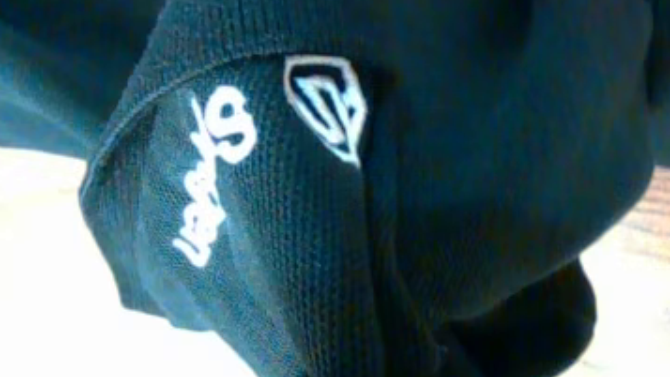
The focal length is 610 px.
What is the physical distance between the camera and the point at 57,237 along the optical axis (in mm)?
423

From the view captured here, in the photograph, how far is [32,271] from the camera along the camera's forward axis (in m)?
0.442

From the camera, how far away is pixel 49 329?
456 mm

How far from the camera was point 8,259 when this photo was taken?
447mm

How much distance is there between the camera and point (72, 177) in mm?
398

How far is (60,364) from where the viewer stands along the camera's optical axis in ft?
1.529

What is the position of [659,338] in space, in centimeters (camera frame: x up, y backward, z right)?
(-7.4, -29.7, 16.1)

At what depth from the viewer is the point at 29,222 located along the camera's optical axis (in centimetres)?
42.7

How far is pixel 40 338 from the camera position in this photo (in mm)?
464

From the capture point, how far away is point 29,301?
45.4cm
